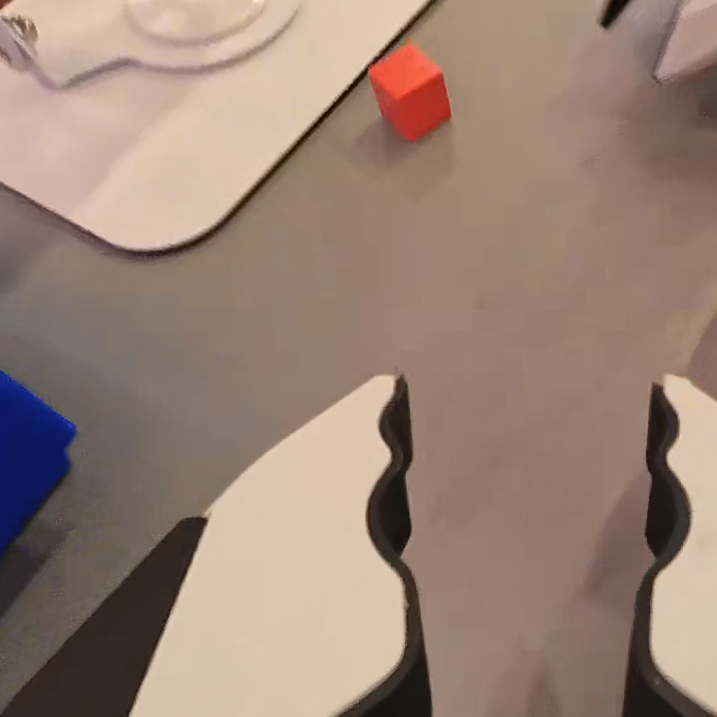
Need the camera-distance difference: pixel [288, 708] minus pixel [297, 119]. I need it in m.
-0.22

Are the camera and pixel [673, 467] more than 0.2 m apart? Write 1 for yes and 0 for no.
0

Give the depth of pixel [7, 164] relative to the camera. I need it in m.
0.32

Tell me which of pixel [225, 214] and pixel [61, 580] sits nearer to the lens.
pixel [61, 580]

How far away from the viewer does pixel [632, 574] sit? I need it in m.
0.17

